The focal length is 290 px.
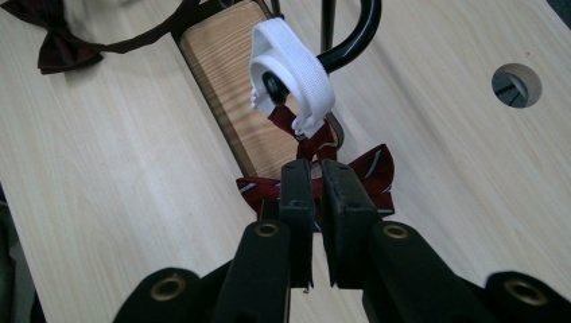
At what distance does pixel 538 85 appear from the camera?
30.1cm

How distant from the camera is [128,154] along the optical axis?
0.989 feet

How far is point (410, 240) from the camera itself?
6.6 cm

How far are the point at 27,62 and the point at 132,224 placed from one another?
225 millimetres

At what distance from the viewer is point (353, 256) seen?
7.5cm

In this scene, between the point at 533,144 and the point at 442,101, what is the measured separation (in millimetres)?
97

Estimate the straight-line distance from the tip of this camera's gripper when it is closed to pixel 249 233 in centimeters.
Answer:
4.8

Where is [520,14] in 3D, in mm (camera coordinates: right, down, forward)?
(254, -159, 314)

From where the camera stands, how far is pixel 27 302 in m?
0.339

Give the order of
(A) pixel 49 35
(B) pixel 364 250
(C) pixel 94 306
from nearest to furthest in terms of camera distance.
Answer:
1. (B) pixel 364 250
2. (C) pixel 94 306
3. (A) pixel 49 35

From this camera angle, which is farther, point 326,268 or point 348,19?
point 348,19

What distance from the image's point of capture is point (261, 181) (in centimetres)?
24.3

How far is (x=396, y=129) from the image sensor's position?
29.5 centimetres

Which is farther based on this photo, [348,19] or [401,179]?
[348,19]

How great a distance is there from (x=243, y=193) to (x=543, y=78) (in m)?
0.326

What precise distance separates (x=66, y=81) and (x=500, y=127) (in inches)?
18.15

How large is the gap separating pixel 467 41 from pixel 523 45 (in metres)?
0.057

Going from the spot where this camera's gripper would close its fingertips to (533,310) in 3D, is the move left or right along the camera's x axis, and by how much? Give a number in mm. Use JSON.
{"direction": "right", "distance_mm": 33}

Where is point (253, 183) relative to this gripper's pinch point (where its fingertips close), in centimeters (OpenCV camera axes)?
(-3.5, 1.2, 12.9)

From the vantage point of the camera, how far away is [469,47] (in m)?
0.309

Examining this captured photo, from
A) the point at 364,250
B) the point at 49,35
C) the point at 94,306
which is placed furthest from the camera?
the point at 49,35

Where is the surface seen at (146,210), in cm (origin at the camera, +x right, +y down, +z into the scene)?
(-13.8, 4.9, 29.0)

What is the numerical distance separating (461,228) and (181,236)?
0.268 meters

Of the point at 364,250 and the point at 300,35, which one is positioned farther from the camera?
the point at 300,35

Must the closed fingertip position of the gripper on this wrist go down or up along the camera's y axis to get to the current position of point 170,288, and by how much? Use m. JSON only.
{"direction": "down", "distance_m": 0.018}

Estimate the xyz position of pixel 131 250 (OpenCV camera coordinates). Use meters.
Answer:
(-0.149, 0.087, 0.283)

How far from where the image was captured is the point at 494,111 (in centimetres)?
29.5
